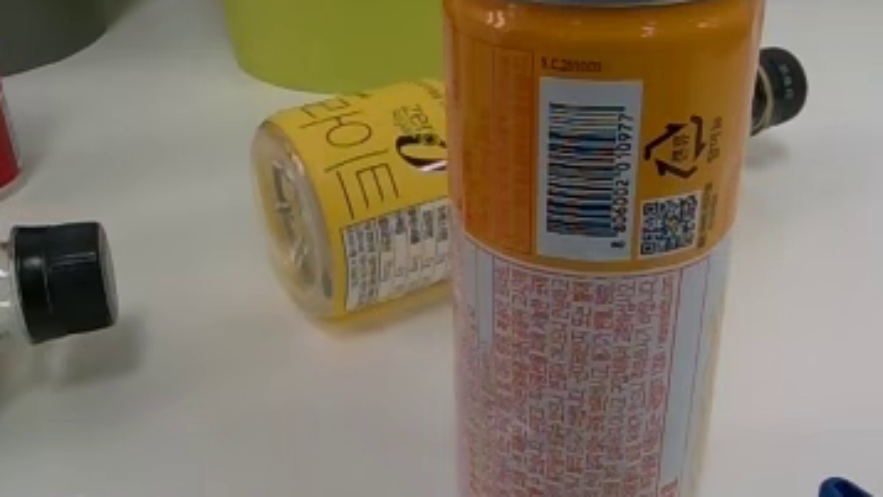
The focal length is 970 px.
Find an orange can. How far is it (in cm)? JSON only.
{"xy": [599, 117], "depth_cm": 14.3}
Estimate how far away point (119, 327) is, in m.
0.302
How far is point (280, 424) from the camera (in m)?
0.261
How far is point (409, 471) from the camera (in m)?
0.245
